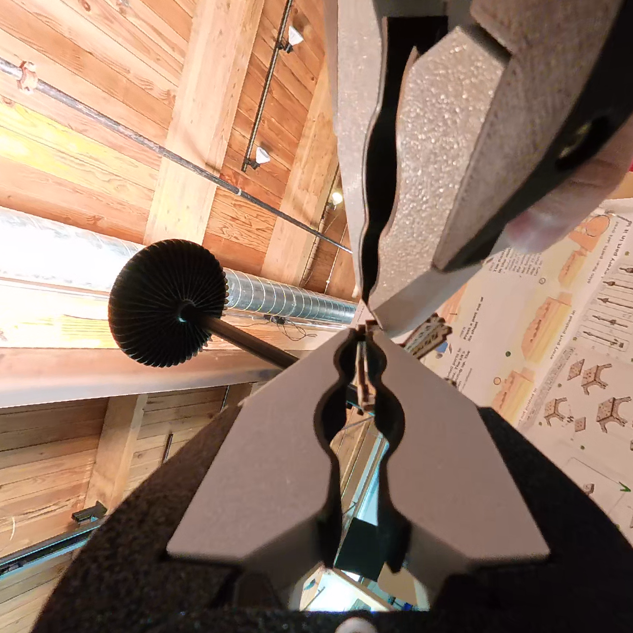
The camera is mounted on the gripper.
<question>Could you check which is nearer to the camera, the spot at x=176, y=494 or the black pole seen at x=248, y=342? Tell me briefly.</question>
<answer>The spot at x=176, y=494.</answer>
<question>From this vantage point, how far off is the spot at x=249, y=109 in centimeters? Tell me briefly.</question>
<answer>333 cm, roughly.</answer>
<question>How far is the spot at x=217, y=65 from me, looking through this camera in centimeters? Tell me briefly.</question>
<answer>Close to 269 cm.</answer>
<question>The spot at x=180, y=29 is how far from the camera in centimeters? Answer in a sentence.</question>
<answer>I'd say 274 cm.</answer>
